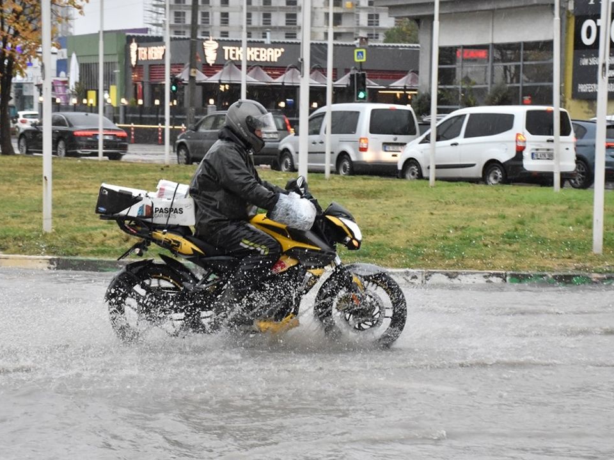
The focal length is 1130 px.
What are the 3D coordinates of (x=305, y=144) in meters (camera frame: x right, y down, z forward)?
(-0.02, -1.13, 14.89)

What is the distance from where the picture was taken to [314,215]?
7.76 m

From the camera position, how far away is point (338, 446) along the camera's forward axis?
5.76 metres

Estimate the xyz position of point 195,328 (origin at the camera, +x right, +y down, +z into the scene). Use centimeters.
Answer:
(-79, 70, 803)

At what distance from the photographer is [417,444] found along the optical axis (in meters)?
5.82

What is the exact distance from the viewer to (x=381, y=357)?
7850mm

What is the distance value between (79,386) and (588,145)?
1920 cm

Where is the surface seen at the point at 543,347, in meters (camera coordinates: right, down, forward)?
(1.76, 0.87, 8.37)

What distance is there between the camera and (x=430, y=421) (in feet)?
20.5

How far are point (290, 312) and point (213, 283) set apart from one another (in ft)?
1.88

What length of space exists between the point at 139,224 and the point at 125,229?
0.13 meters

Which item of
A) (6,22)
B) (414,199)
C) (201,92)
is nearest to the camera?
(414,199)

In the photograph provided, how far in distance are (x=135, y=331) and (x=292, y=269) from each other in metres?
1.25

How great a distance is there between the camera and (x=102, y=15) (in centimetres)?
3315

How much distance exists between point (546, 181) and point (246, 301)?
16.3 m

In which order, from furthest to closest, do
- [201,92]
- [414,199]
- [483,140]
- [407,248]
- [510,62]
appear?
[201,92] → [510,62] → [483,140] → [414,199] → [407,248]

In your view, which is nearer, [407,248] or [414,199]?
[407,248]

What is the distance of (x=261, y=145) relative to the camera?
8025 mm

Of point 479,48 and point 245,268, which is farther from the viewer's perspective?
point 479,48

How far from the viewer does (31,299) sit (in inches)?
416

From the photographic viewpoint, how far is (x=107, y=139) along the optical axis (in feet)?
113

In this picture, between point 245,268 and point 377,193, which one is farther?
point 377,193

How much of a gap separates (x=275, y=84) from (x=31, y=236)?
48064mm
